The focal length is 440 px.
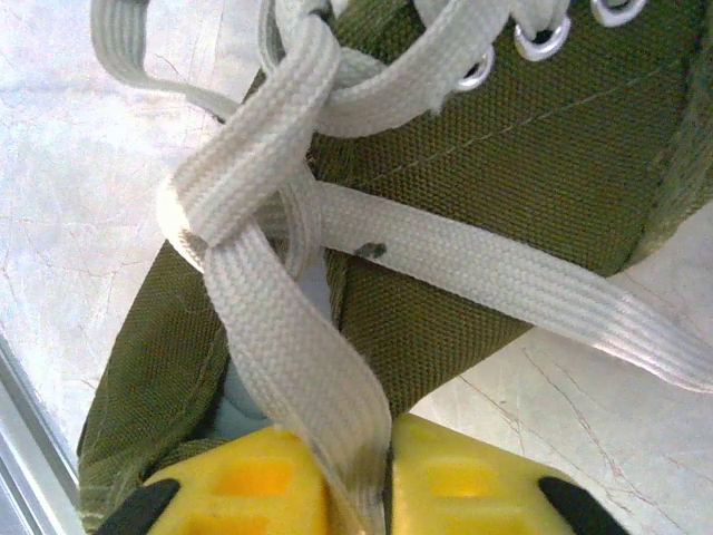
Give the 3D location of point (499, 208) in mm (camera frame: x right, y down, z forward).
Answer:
(29, -12, 86)

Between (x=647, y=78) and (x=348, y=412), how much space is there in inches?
3.30

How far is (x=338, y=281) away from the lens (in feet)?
0.296

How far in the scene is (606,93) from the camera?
8.3 centimetres

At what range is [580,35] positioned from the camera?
7.8 cm

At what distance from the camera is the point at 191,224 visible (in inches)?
2.67

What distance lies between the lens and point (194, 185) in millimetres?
68

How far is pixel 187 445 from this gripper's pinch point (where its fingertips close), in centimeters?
4.3

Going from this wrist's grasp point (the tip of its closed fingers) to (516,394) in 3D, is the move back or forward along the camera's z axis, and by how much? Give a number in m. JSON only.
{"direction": "forward", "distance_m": 0.028}

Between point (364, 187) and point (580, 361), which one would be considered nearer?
point (364, 187)

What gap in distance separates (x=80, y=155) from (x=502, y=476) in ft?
0.625

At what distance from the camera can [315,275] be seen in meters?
0.092

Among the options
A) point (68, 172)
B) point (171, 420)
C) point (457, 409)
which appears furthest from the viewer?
point (68, 172)

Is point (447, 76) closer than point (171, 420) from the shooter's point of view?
Yes

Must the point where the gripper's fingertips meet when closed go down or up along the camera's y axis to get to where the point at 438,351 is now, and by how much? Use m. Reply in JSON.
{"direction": "up", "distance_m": 0.018}

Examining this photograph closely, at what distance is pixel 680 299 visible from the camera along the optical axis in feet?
0.347

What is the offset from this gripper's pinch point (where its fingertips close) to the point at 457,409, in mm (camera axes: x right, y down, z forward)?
(29, 6, 34)

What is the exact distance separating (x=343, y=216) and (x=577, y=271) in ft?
0.155

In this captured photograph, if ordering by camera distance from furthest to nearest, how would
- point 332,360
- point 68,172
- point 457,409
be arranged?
1. point 68,172
2. point 457,409
3. point 332,360

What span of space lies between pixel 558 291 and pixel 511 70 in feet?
0.140

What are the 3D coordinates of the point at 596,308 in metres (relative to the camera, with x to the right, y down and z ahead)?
(0.049, 0.008, 0.087)

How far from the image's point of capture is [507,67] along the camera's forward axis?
0.080m

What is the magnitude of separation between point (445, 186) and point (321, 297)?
3.3 cm

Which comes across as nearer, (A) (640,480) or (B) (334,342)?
(B) (334,342)

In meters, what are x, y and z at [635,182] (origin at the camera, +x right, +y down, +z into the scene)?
(0.059, -0.018, 0.090)

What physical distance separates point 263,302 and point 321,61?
0.040 meters

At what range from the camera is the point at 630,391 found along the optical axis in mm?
111
